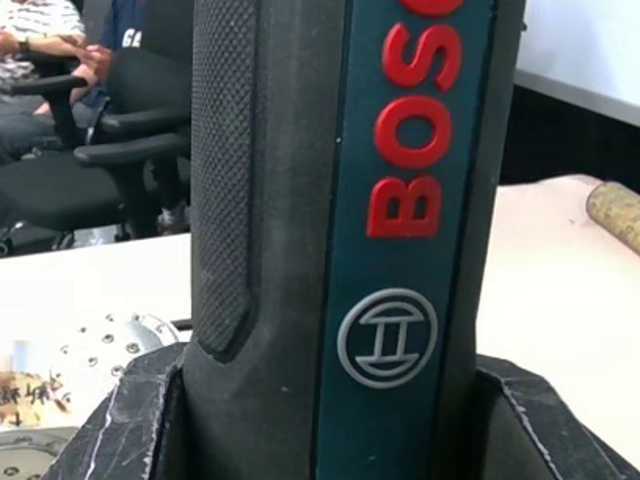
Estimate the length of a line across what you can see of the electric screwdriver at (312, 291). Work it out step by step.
Actual size ≈ 3.2 cm
Endpoints: (194, 288), (478, 297)
Size in pixels = √((478 − 194)² + (297 − 288)²) = 284 px
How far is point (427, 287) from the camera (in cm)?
6.6
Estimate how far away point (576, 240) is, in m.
0.651
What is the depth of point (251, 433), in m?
0.071
